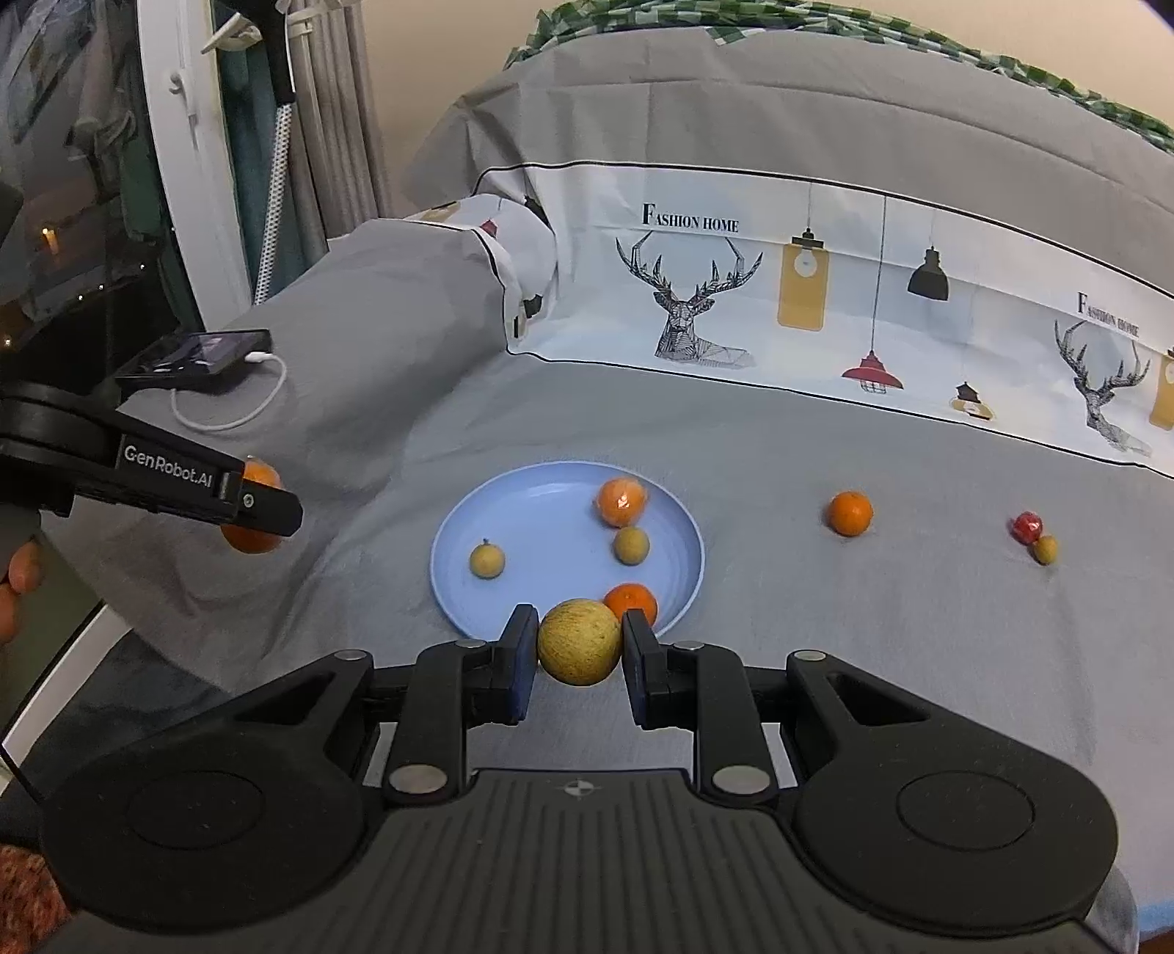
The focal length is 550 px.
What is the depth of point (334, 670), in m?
0.084
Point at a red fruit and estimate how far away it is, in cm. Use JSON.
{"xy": [1029, 525], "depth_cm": 38.3}
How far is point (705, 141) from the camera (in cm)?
58.5
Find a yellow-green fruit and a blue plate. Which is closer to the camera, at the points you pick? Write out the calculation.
Yellow-green fruit: pixel (580, 641), depth ≈ 12.4 cm
Blue plate: pixel (536, 511), depth ≈ 45.0 cm
Compare the depths: 12.4 < 45.0
Answer: yellow-green fruit
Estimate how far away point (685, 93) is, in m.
0.562
